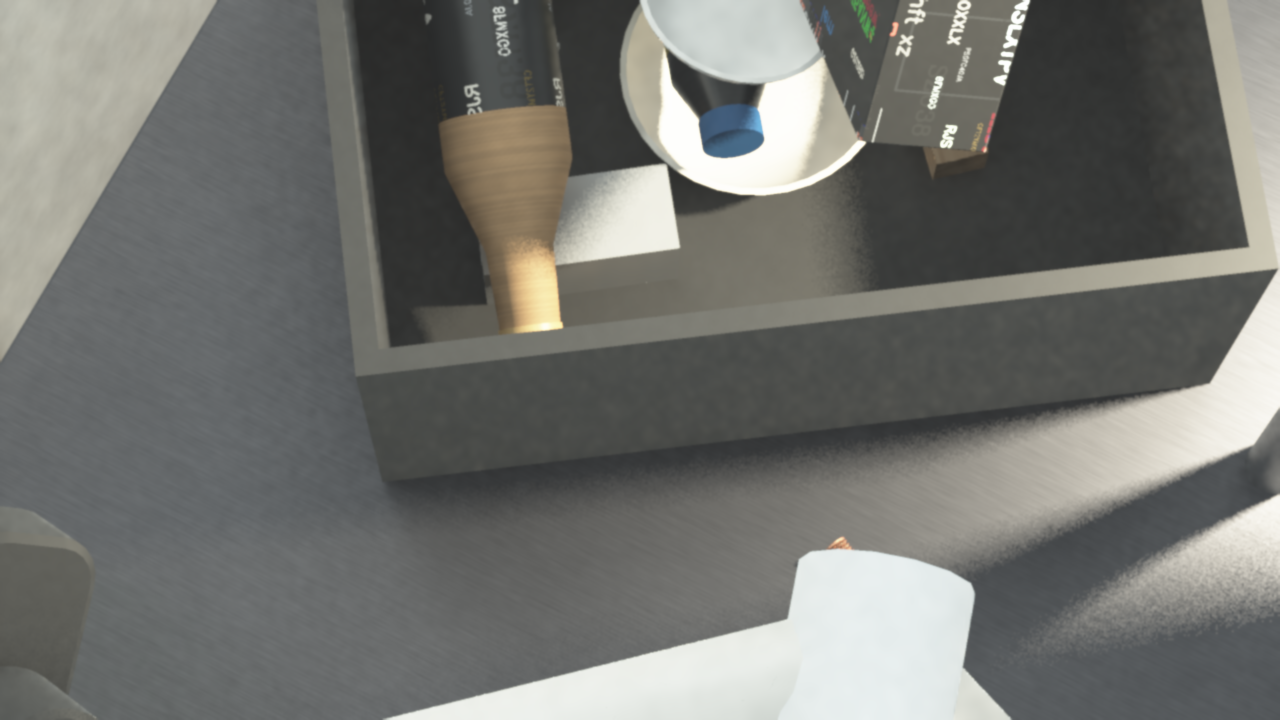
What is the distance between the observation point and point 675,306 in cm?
157.5

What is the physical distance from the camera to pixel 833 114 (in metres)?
1.597

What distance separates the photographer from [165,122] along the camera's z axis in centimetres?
160.4

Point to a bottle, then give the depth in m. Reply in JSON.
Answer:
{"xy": [504, 142], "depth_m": 1.491}

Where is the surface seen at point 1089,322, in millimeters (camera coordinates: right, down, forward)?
(200, -17, 1447)

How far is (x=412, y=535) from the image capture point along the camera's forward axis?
5.060ft

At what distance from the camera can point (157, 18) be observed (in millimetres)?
2380

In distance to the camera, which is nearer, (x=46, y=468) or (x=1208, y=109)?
(x=1208, y=109)

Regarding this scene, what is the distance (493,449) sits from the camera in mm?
1521

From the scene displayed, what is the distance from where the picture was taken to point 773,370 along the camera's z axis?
1457mm

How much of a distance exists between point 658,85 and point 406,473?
0.753ft

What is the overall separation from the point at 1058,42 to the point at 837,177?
5.21 inches

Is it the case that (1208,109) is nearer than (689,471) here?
Yes

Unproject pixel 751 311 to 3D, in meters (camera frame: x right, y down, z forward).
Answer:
(0.048, -0.021, 1.398)

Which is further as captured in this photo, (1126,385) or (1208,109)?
(1126,385)

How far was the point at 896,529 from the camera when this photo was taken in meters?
1.545

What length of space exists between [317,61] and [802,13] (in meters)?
0.253

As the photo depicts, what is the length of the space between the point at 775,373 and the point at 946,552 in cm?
14.4
